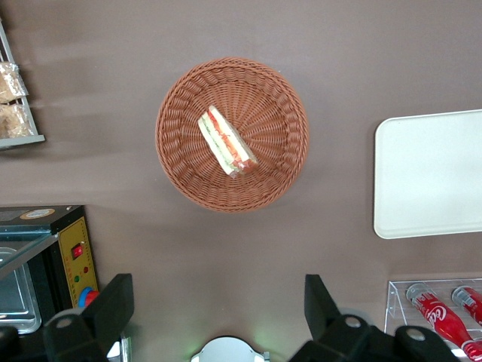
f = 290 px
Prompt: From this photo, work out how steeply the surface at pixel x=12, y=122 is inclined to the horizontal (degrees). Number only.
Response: 17

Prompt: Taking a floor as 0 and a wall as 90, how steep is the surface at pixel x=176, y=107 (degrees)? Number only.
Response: 59

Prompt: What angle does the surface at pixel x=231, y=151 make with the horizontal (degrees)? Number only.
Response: 38

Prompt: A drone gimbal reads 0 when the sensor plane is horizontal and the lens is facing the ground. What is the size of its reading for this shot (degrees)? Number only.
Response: 14

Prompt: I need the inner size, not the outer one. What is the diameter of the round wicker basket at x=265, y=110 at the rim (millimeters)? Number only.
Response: 275

